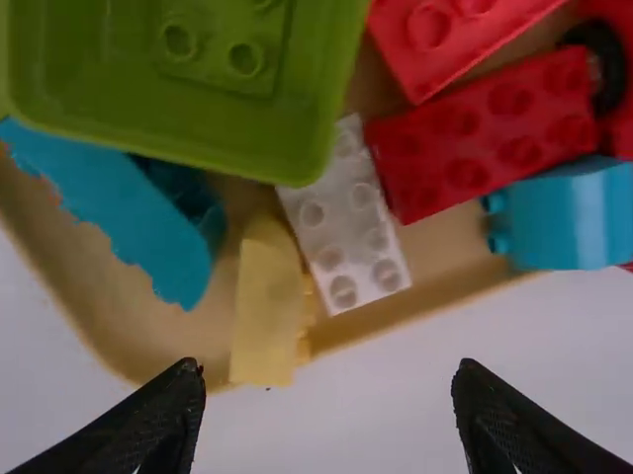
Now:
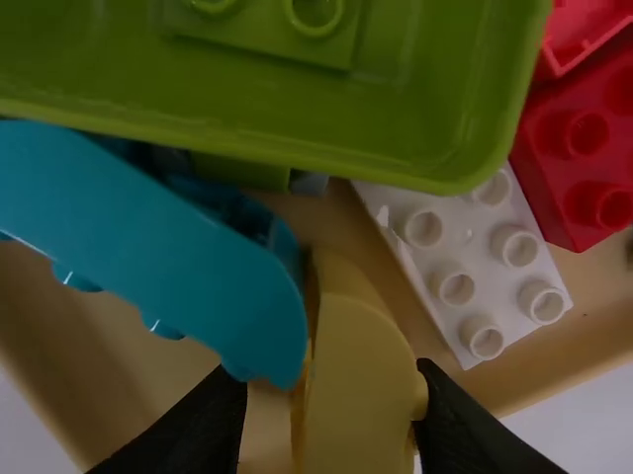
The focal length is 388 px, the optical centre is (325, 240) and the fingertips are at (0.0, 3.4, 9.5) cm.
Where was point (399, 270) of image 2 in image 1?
[299, 242]
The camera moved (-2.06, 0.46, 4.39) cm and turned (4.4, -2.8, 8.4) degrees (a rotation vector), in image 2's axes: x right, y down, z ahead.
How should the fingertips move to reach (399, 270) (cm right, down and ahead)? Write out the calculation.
In image 1: (299, 242)
Lens distortion: small
Without the rotation = (299, 242) rotated by (-4.4, 2.8, -8.4) degrees = (321, 274)
Parallax in x = 321 - 399 = -78 px
Pixels from centre = 321 - 325 = -4 px
Depth = (focal length · move right - pixels from centre · move ahead) / parallax = (388 · (-2.06) - (-4) · 4.39) / (-78) = (-799.28 - (-17.56)) / (-78) = -781.72 / (-78) = 10.0 cm
Right of the camera = (x - centre x) · depth / focal length = (399 - 325) · 10.0 / 388 = 1.9 cm
Down from the camera = (y - centre y) · depth / focal length = (270 - 240) · 10.0 / 388 = 0.8 cm
From the fingertips = (right, down, depth) - fingertips = (1.9, 0.8, 10.0) - (0.0, 3.4, 9.5) = (1.9, -2.6, 0.5) cm
Would closing now pinch that exact spot? no
